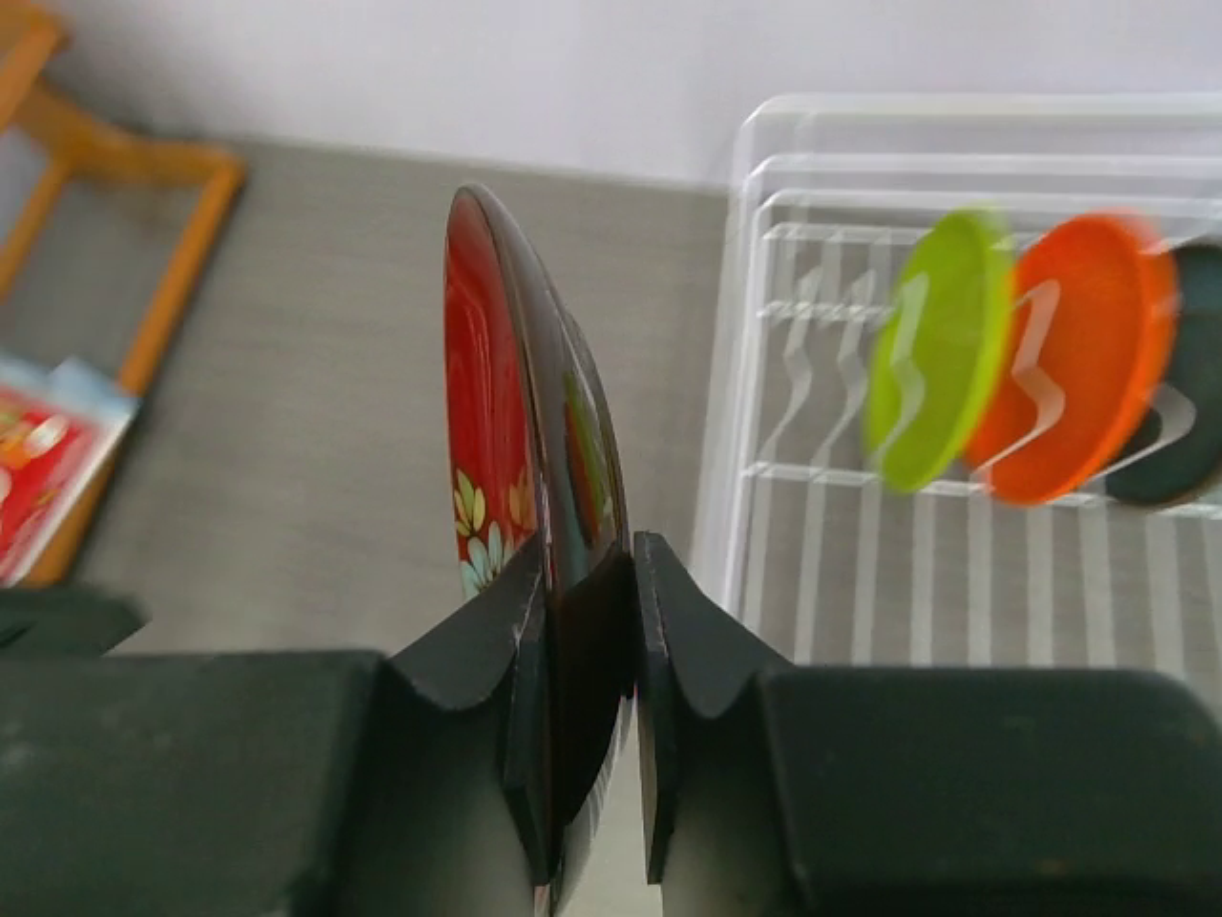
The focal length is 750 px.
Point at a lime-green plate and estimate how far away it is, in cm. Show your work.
Location: (951, 297)
Edge pixels: (891, 487), (991, 214)
Size in the image = √((991 - 891)² + (487 - 214)²) = 291 px
Physical size ≈ 14.2 cm
Distance = focal length × physical size / size in the image = 750 × 14.2 / 291 = 36.6 cm
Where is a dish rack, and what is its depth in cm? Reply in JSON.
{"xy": [846, 572], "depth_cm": 43.4}
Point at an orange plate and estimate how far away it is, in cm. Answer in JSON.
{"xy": [1104, 352], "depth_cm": 33.7}
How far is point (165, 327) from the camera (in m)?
0.555
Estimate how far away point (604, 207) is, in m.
0.549
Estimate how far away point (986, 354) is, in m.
0.322
